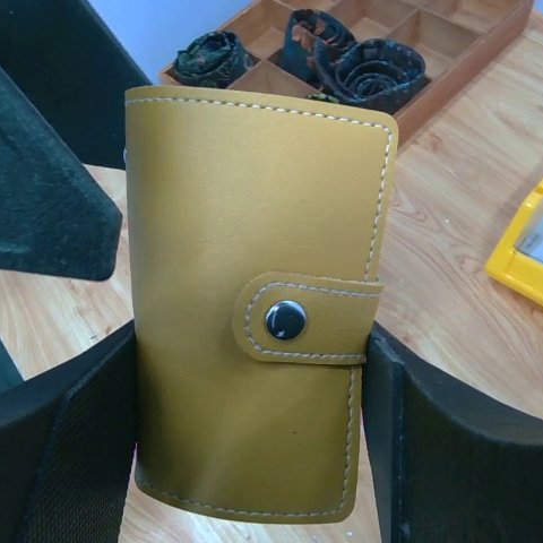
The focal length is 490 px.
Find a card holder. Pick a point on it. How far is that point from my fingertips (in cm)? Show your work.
Where the fingertips would meet: pixel (255, 332), depth ≈ 14.9 cm
Card holder: pixel (260, 169), depth ≈ 11.0 cm
Ahead = object depth − fingertip depth = 11.0 − 14.9 = -3.9 cm
Right of the fingertips ≈ 0.3 cm
Down from the fingertips ≈ -4.2 cm
Straight-line distance = √(ahead² + right² + down²) = √((-3.9)² + 0.3² + (-4.2)²) = 5.7 cm
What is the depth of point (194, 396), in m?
0.116
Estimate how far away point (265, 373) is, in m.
0.115
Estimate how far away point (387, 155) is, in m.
0.118
